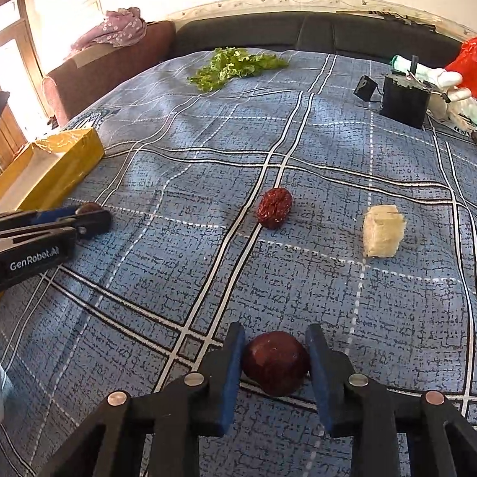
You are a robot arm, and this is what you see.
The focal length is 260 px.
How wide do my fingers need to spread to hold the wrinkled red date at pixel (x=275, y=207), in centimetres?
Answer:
2.0 centimetres wide.
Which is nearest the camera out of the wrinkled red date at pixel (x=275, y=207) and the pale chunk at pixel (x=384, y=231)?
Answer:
the pale chunk
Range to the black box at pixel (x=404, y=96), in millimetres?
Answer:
Close to 207 millimetres.
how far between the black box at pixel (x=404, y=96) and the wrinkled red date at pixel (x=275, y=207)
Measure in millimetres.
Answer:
Roughly 208 millimetres in a straight line.
